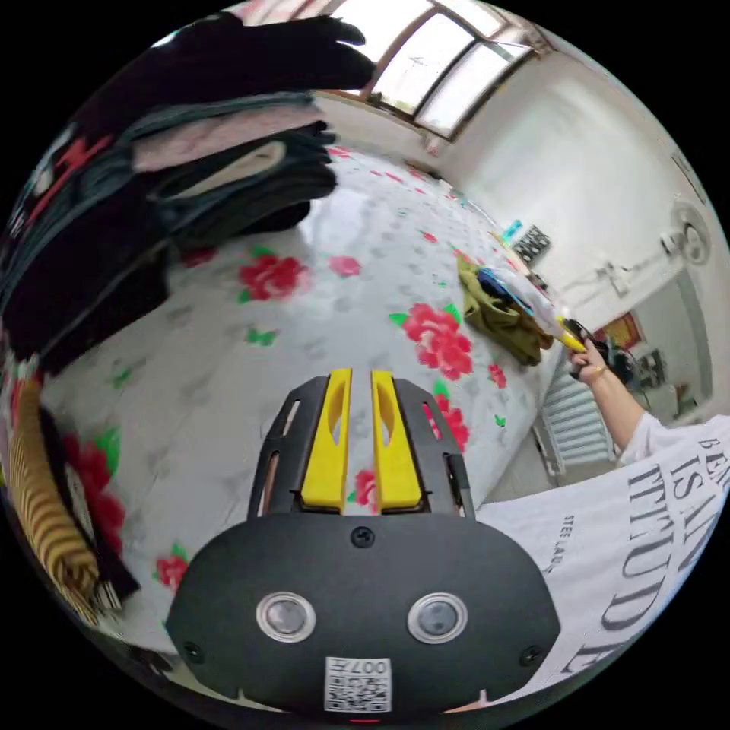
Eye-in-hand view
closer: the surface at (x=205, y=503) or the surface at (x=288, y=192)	the surface at (x=205, y=503)
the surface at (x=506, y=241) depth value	1440 millimetres
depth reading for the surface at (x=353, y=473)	297 millimetres
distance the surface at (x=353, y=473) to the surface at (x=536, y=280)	1936 millimetres
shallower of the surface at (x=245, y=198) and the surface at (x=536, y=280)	the surface at (x=245, y=198)
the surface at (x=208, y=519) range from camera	196 millimetres
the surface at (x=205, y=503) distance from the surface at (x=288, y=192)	589 millimetres
